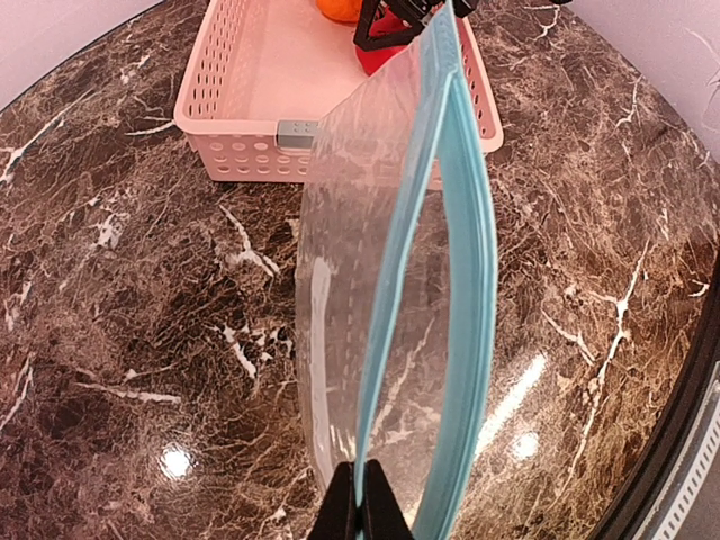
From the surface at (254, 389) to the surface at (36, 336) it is 7 inches.
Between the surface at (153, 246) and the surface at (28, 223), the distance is 5 inches.
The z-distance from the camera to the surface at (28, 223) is 10 inches.
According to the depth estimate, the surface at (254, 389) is 10 inches from the camera.
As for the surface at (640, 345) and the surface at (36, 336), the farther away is the surface at (640, 345).
